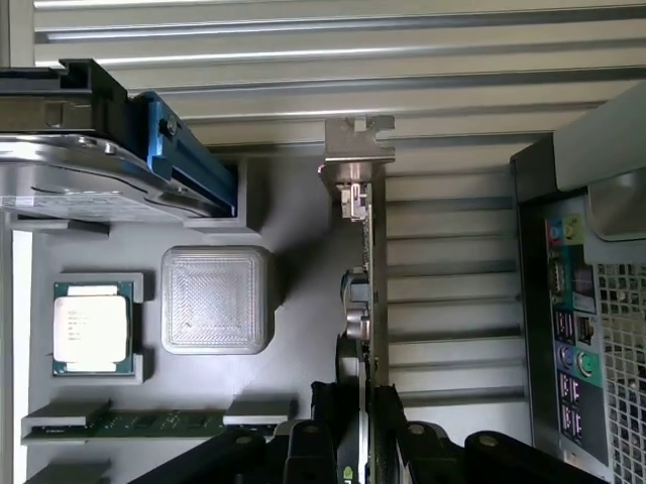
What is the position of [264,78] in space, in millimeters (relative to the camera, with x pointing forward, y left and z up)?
(254, 37, 109)

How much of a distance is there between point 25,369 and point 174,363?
0.094 meters

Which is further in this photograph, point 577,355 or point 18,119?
point 577,355

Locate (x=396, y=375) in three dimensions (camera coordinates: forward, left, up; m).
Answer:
(0.247, -0.046, -0.081)

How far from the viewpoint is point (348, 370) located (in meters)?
0.143

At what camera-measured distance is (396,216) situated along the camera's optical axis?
25.1cm

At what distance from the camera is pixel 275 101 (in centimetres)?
25.4

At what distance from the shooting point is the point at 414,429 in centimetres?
10.6

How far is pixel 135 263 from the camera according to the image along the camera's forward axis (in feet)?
0.795

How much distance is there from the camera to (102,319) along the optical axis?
0.227m

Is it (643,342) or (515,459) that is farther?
(643,342)

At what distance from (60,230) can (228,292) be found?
16.0cm

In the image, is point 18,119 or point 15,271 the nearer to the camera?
point 18,119

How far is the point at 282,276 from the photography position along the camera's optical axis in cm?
24.2

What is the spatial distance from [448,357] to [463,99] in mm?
164

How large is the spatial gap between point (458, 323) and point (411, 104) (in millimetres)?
142

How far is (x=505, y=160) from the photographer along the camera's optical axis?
0.821 feet

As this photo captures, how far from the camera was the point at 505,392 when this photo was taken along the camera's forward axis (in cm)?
24.5

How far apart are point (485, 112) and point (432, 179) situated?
5.6 cm

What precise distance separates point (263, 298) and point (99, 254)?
0.185 m

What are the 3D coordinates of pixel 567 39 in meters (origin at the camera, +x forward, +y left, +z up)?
(0.255, -0.160, 0.135)

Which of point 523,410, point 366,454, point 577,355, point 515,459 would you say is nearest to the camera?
point 515,459

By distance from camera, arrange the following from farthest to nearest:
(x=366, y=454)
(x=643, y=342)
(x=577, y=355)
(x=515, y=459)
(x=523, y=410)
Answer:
(x=523, y=410)
(x=577, y=355)
(x=643, y=342)
(x=366, y=454)
(x=515, y=459)
